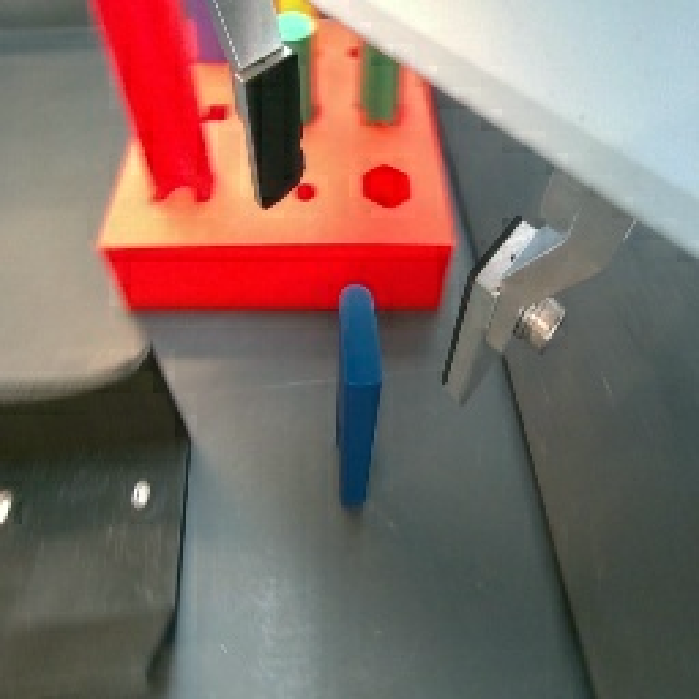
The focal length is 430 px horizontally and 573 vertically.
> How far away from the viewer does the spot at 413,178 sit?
About 0.302 m from the camera.
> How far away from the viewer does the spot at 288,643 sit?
About 0.217 m from the camera.
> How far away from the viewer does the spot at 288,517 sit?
About 0.245 m from the camera.
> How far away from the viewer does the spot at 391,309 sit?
About 0.313 m from the camera.
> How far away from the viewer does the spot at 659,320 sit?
About 0.222 m from the camera.
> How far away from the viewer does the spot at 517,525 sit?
About 0.246 m from the camera.
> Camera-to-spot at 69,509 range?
Somewhere near 0.237 m.
